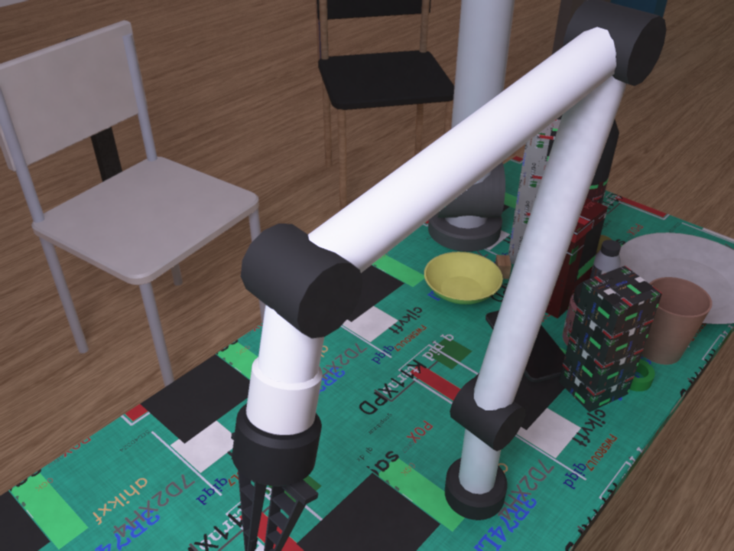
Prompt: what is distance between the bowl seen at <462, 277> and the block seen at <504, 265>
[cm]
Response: 7 centimeters

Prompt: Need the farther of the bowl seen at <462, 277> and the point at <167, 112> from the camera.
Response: the point at <167, 112>

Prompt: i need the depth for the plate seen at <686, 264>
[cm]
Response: 126 centimeters

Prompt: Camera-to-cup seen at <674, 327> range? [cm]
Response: 101 centimeters

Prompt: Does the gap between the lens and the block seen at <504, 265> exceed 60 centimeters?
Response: yep

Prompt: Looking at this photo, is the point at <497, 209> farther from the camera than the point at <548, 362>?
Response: yep

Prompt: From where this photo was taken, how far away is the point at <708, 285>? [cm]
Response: 121 centimeters

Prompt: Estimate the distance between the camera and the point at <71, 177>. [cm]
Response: 285 centimeters

